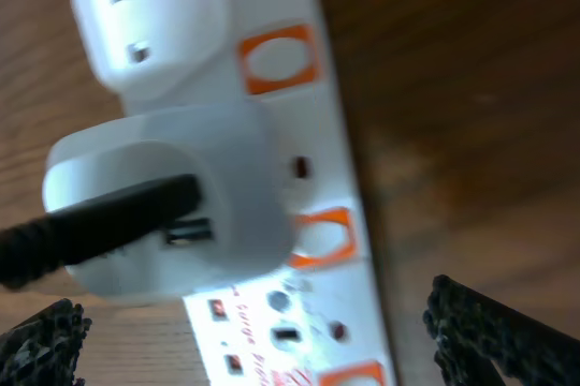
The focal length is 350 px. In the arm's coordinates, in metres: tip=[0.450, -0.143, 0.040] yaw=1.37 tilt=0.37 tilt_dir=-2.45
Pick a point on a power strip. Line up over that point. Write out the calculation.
Power strip: pixel (290, 326)
Going straight down, the gripper lands at: (261, 279)
Gap right in the picture ≈ 0.010 m
Gap up in the picture ≈ -0.016 m
Picture right, in the arm's axes = (cos(yaw), sin(yaw)) = (cos(1.37), sin(1.37)) = (0.199, 0.980)
Picture up, in the arm's axes = (-sin(yaw), cos(yaw)) = (-0.980, 0.199)
Move = gap right × picture right + gap up × picture up = 0.010 × (0.199, 0.980) + (-0.016) × (-0.980, 0.199) = (0.018, 0.007) m
New position = tip + move = (0.450, -0.143) + (0.018, 0.007) = (0.468, -0.136) m
Distance to move = √(0.018² + 0.007²) = 0.019 m
Lined up before the move (within 0.02 m)? 0.019 < 0.02, so yes
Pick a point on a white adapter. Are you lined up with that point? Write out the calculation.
White adapter: pixel (212, 143)
Going straight down, the gripper lands at: (261, 279)
Gap right in the picture ≈ -0.003 m
Gap up in the picture ≈ 0.047 m
Picture right, in the arm's axes = (cos(yaw), sin(yaw)) = (cos(1.37), sin(1.37)) = (0.199, 0.980)
Picture up, in the arm's axes = (-sin(yaw), cos(yaw)) = (-0.980, 0.199)
Move = gap right × picture right + gap up × picture up = -0.003 × (0.199, 0.980) + 0.047 × (-0.980, 0.199) = (-0.047, 0.006) m
New position = tip + move = (0.450, -0.143) + (-0.047, 0.006) = (0.403, -0.137) m
Distance to move = √((-0.047)² + 0.006²) = 0.047 m
Lined up (within 0.02 m)? 0.047 ≥ 0.02, so no
